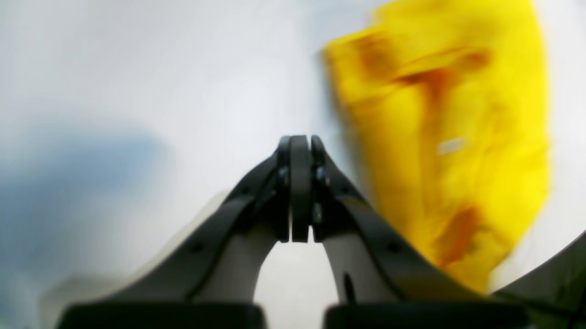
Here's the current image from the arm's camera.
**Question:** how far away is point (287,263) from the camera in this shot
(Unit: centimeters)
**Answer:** 17.8 centimeters

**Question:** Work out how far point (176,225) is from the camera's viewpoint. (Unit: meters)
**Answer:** 0.157 meters

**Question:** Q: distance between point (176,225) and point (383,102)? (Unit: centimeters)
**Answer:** 18.0 centimeters

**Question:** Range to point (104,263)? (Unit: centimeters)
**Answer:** 14.2 centimeters

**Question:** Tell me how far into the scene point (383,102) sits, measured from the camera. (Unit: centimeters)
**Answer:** 20.6 centimeters

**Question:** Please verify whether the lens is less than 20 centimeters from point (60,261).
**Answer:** yep

